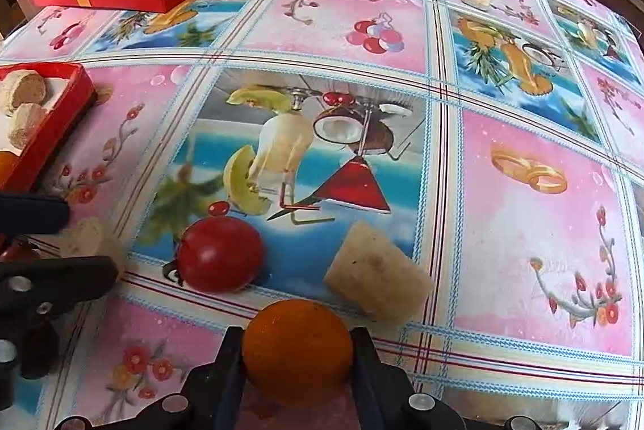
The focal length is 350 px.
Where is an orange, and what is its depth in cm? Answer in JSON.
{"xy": [296, 347], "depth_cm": 9.9}
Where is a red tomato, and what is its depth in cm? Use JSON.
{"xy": [221, 252], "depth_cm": 12.1}
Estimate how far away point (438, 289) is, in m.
0.138
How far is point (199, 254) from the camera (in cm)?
12.1
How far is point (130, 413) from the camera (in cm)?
11.9
